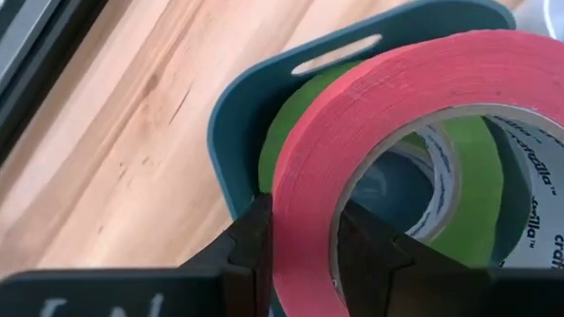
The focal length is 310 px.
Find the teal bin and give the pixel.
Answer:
[245, 106]

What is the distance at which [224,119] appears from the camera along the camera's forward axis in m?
0.142

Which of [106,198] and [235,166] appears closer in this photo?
[235,166]

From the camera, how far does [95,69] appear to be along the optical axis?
228 mm

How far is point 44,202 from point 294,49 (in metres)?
0.225

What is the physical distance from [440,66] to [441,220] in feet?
0.304

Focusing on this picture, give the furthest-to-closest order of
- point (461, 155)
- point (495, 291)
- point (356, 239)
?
point (461, 155) > point (356, 239) > point (495, 291)

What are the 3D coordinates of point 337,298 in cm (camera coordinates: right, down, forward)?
(1.7, 4.2, 9.2)

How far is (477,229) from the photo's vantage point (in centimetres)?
14.9

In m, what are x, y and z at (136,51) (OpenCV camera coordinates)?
(-0.109, -0.080, 0.226)

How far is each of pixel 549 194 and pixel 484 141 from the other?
41 mm

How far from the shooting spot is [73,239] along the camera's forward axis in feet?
0.745

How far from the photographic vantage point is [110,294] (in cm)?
3.5

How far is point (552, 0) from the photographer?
0.196 metres

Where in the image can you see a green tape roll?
(288, 134)

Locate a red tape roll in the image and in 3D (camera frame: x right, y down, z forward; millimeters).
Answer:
(425,78), at (37, -21, 80)

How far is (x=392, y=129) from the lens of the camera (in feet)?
0.273

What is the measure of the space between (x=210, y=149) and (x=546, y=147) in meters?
0.122

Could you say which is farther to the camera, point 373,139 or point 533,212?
point 533,212

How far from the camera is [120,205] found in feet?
0.737
